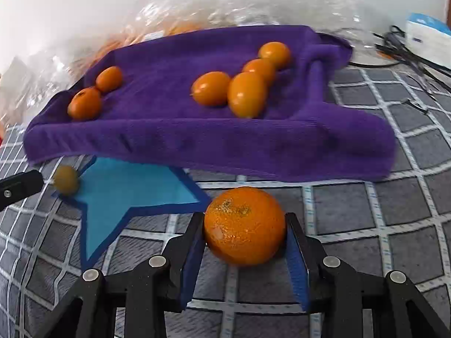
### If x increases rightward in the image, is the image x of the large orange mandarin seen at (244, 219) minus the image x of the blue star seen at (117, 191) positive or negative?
positive

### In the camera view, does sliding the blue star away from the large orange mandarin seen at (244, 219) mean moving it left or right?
left

